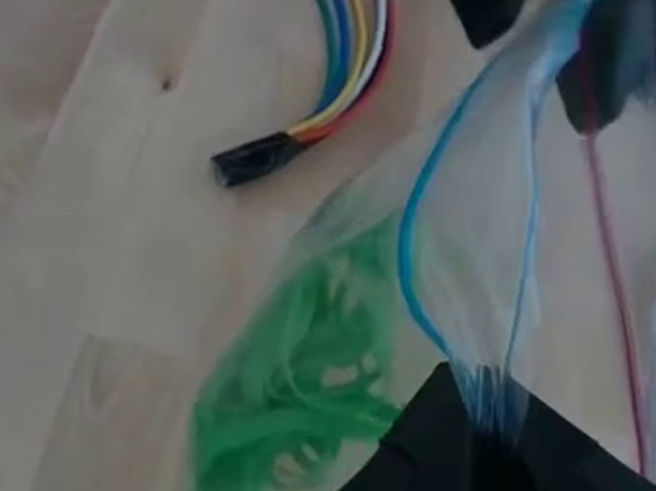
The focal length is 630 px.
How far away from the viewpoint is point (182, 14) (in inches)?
13.66

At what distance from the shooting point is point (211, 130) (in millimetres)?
326

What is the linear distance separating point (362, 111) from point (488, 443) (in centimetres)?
30.4

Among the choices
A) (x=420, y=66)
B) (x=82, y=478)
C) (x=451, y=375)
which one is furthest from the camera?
(x=420, y=66)

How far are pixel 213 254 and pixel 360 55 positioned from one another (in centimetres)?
15.5

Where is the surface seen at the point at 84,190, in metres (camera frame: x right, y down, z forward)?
(-0.105, -0.023, 0.291)

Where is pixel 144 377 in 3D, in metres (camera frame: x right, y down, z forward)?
(-0.075, 0.055, 0.267)

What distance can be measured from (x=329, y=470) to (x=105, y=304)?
0.134 metres

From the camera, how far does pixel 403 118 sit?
1.231 feet

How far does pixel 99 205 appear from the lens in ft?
0.954

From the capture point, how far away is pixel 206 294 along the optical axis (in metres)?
0.291

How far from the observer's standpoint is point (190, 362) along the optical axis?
27.6 cm

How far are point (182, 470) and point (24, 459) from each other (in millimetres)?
57

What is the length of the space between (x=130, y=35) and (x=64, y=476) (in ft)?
0.684

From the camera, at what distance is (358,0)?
394mm

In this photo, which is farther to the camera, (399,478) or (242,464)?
(242,464)

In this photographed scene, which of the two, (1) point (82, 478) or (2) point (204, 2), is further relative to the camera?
(2) point (204, 2)

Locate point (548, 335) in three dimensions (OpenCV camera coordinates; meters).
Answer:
(0.129, 0.052, 0.352)

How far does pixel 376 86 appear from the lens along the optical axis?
37.3 cm

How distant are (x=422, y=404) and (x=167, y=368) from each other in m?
0.206

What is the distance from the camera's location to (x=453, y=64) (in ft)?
1.341

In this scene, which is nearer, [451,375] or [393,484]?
[393,484]

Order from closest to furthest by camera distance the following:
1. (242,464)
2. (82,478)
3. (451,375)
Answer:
1. (451,375)
2. (242,464)
3. (82,478)
